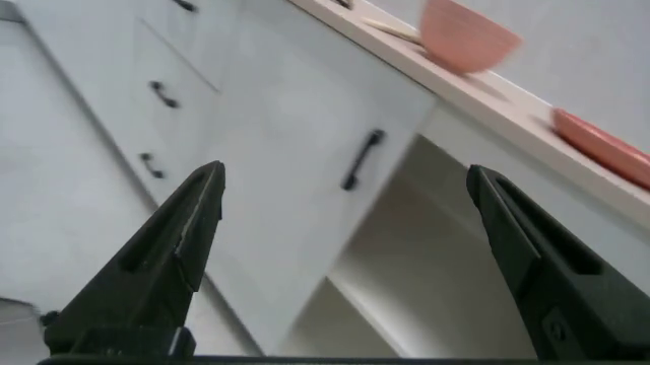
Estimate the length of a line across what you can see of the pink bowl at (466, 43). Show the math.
Actual size ≈ 12.2 cm
Opposite edges: (420, 20), (500, 60)
Size in pixels = sqrt((500 - 420)^2 + (60 - 20)^2) = 89 px
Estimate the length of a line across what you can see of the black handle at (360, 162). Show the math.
Actual size ≈ 10.3 cm
Opposite edges: (344, 190), (380, 129)
Size in pixels = sqrt((380 - 344)^2 + (190 - 129)^2) = 71 px
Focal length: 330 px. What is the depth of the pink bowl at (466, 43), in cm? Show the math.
Depth = focal length * actual size / size in pixels = 330 * 12.2 / 89 = 45.2 cm
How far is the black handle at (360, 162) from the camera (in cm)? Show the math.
Depth = focal length * actual size / size in pixels = 330 * 10.3 / 71 = 47.9 cm
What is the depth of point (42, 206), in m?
0.931
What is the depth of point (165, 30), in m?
0.770
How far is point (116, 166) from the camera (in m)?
1.149
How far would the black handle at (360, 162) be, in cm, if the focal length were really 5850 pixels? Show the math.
Depth = focal length * actual size / size in pixels = 5850 * 10.3 / 71 = 848.7 cm
